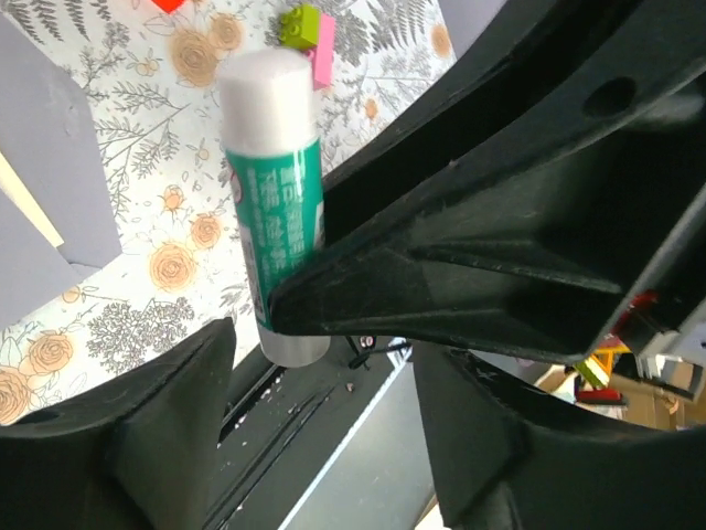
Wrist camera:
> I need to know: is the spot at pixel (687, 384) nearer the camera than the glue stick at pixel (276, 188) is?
No
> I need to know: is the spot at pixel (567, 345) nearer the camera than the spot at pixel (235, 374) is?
Yes
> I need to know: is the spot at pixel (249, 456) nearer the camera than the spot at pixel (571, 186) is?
No
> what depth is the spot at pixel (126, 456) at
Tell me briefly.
The range from the camera to the spot at pixel (126, 456) is 0.069 metres.
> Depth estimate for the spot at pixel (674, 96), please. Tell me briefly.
Looking through the camera, the spot at pixel (674, 96) is about 0.084 metres away.
